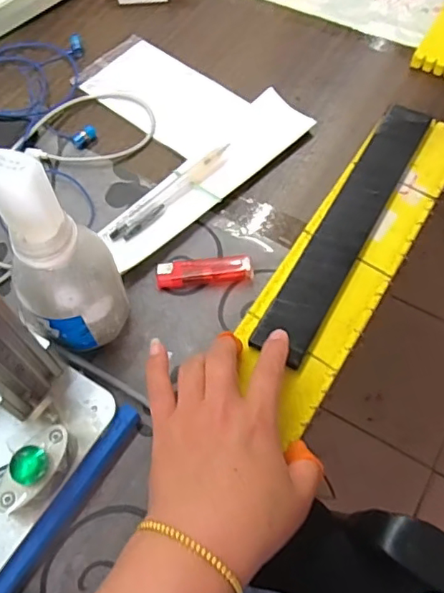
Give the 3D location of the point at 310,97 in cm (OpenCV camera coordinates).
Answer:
(9.0, -20.2, 54.3)

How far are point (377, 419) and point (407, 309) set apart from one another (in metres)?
0.239

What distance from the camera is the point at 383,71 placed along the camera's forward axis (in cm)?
55.9

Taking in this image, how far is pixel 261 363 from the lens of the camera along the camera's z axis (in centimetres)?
35.8

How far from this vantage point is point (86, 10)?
0.624 metres

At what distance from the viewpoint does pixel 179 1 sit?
0.625 m

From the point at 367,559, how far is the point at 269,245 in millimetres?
270

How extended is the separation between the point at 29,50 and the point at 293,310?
0.433 meters

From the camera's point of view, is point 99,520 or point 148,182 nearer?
point 99,520

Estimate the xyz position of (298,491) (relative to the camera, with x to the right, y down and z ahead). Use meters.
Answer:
(0.045, 0.116, 0.316)

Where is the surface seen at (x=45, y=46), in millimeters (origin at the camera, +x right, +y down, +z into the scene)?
(-198, -280, 592)

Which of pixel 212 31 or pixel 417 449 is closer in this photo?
pixel 212 31

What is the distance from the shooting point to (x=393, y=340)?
108.7 centimetres

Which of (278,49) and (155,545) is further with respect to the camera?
(278,49)

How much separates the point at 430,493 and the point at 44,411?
33.87 inches

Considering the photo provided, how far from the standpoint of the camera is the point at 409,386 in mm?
1058

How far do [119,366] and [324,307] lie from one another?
16.4 centimetres

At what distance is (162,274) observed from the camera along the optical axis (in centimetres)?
43.2

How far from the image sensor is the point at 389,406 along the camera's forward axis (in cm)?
104.7

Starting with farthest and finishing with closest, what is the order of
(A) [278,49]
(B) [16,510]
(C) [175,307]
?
1. (A) [278,49]
2. (C) [175,307]
3. (B) [16,510]

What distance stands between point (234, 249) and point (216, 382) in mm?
155

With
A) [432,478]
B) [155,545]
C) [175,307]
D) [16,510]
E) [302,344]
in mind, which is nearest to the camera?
[155,545]

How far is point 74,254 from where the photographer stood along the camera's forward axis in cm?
33.4
